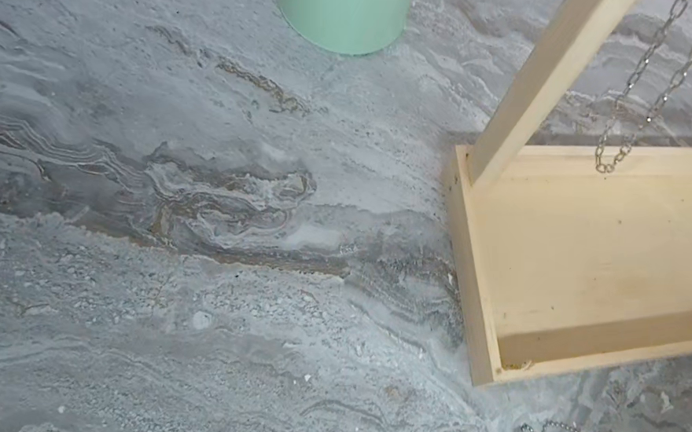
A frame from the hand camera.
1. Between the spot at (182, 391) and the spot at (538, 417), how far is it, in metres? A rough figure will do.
0.22 metres
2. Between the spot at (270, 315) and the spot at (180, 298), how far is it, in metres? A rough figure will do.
0.05 metres
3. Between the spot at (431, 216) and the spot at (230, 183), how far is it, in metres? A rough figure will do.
0.14 metres
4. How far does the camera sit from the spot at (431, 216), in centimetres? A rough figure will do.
38 centimetres
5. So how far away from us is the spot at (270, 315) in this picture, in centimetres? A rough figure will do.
34 centimetres
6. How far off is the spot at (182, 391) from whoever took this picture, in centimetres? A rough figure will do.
33 centimetres
